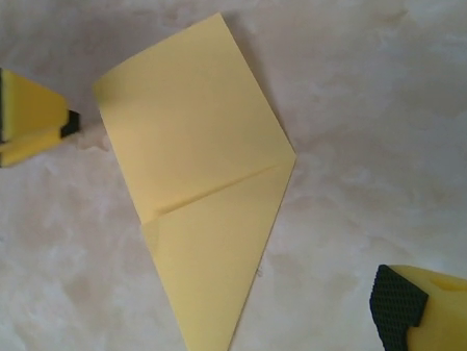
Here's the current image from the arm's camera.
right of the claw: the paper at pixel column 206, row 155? Yes.
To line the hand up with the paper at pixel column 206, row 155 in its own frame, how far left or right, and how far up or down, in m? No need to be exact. You'd move 0.02 m right and 0.05 m down.
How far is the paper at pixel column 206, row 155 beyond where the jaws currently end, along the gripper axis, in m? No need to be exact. The paper at pixel column 206, row 155: 0.15 m.
